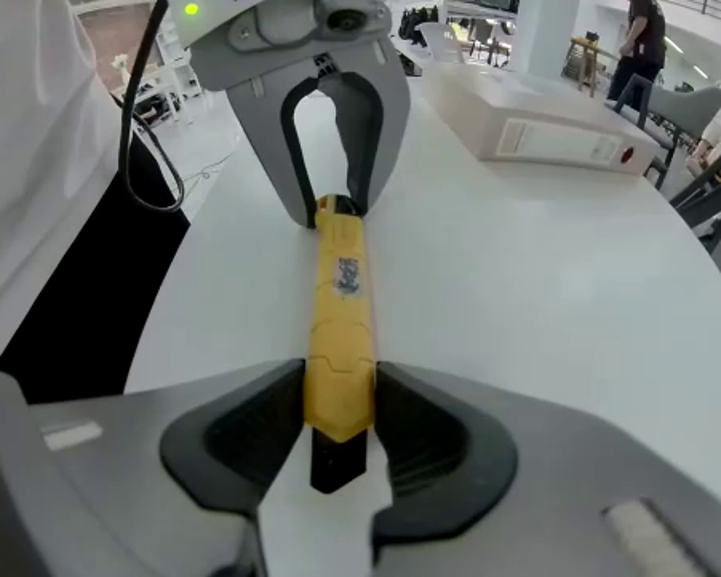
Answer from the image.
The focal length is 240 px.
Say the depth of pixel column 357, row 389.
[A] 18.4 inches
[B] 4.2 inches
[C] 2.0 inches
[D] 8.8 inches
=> B
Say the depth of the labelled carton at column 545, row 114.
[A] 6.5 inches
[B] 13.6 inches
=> A
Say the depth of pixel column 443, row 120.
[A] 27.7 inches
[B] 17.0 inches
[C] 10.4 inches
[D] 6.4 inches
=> C
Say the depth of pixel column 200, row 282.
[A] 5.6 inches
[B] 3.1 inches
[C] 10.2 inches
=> A
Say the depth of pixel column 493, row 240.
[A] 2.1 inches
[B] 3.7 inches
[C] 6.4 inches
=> C
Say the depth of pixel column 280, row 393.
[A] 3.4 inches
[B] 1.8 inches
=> A
